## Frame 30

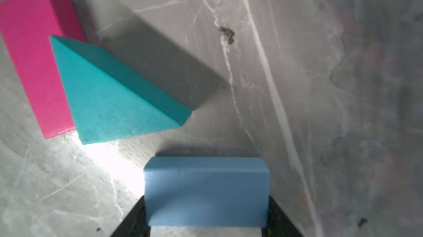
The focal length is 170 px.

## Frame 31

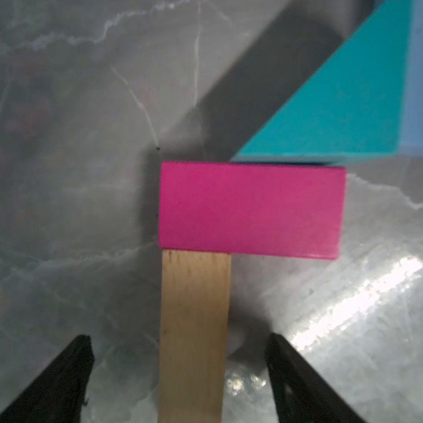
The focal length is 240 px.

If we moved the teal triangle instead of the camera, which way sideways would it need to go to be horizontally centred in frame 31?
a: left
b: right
a
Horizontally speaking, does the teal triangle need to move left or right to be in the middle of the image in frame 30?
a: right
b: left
a
